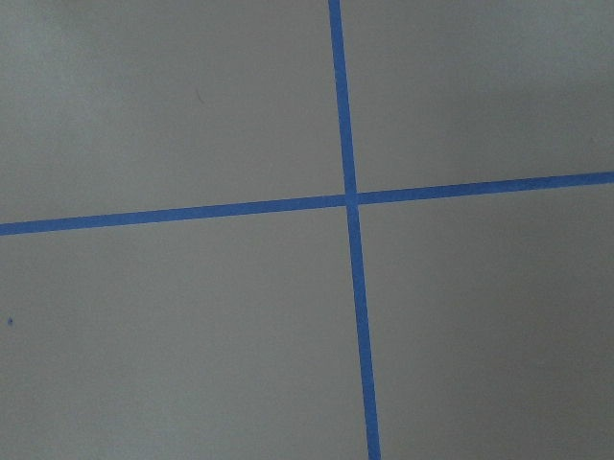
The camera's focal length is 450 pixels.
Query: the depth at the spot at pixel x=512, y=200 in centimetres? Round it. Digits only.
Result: 37
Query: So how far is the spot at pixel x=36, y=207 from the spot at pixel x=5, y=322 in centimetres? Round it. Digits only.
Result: 10
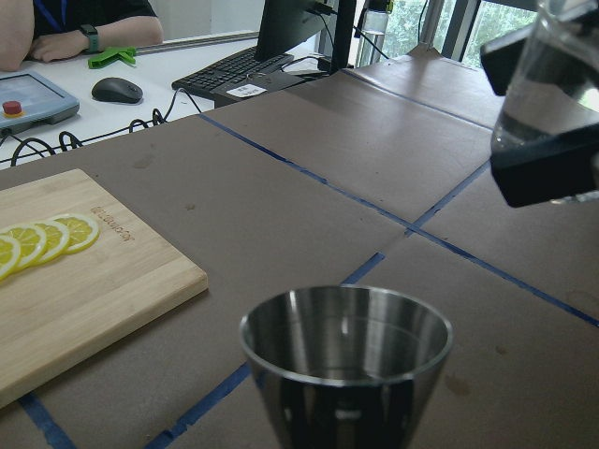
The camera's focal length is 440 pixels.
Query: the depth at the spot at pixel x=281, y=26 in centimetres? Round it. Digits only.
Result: 86
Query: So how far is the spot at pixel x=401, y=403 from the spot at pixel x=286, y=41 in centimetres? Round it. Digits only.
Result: 92
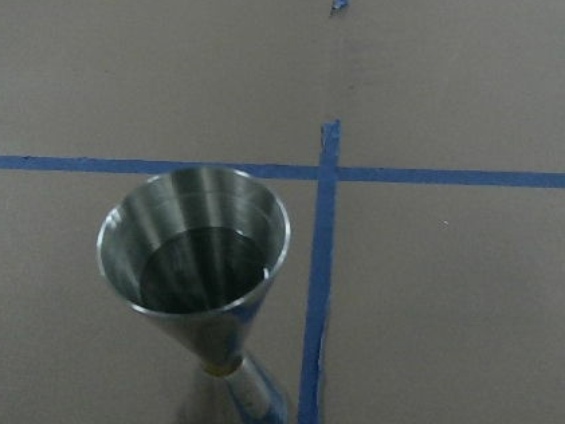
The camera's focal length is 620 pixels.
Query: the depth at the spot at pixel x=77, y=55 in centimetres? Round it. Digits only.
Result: 41
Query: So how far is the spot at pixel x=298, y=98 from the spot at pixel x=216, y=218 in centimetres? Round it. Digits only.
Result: 20
